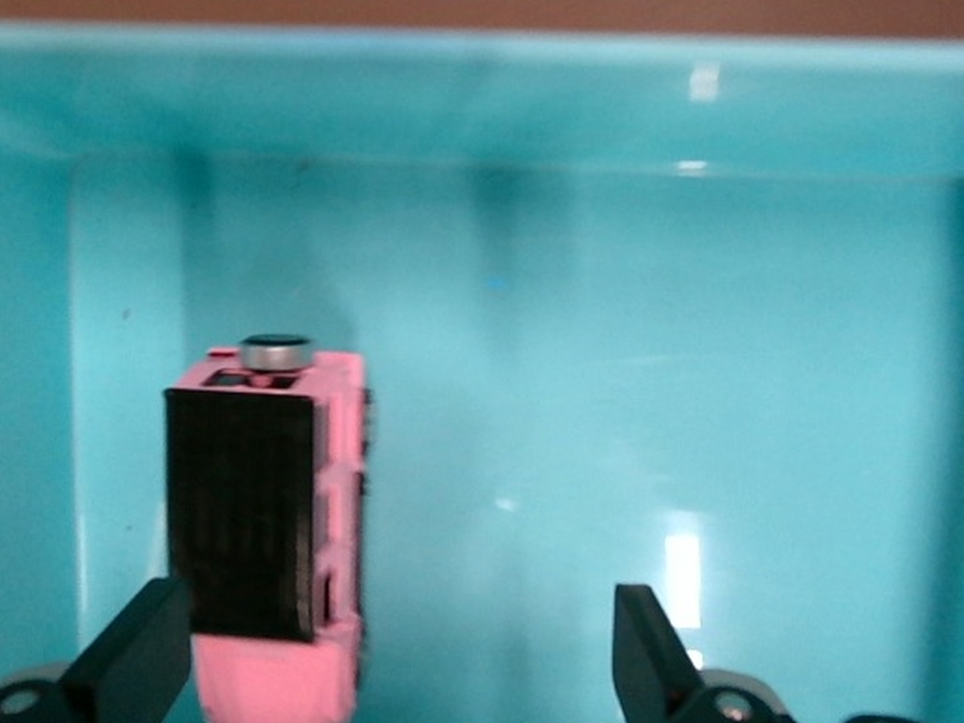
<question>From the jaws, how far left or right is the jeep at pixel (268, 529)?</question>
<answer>Left: 0.032 m</answer>
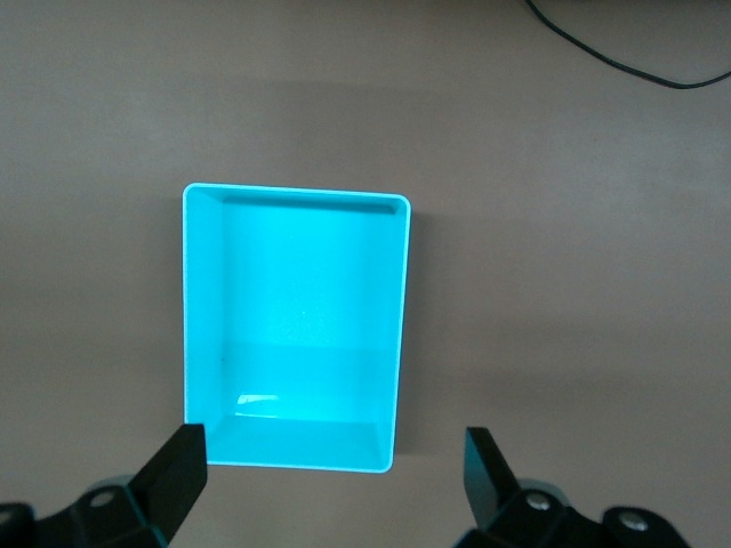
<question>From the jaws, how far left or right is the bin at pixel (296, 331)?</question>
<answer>Left: 0.076 m</answer>
